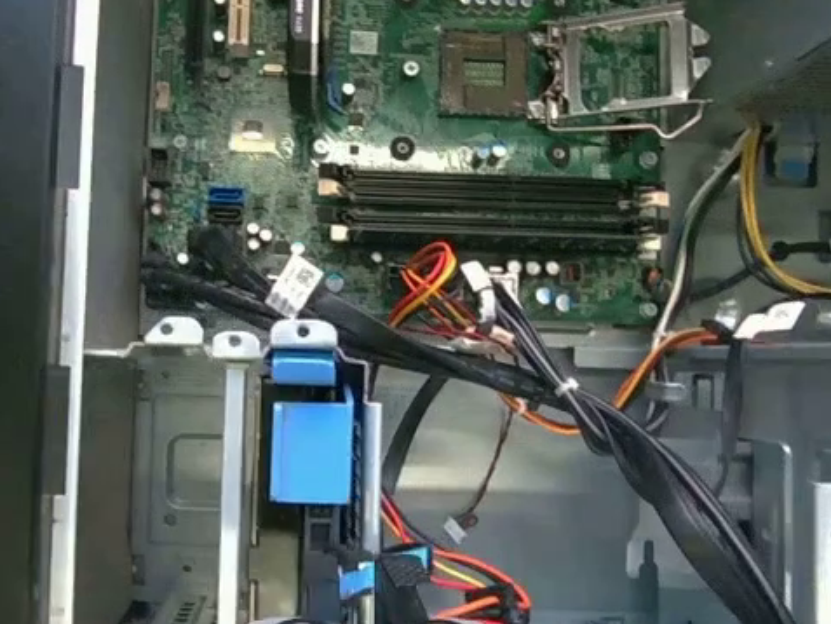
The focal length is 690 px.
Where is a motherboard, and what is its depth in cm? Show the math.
Location: (459, 105)
Endpoints: (154, 88), (654, 113)
Size in the image = √((654 − 154)² + (113 − 88)²) = 501 px
Actual size ≈ 23.3 cm
Depth = focal length × actual size ÷ size in the image = 690 × 23.3 ÷ 501 = 32.1 cm
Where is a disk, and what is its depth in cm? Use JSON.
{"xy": [310, 450], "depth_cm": 18.2}
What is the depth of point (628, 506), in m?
0.339
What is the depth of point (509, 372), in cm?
27.6
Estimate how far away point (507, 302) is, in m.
0.284
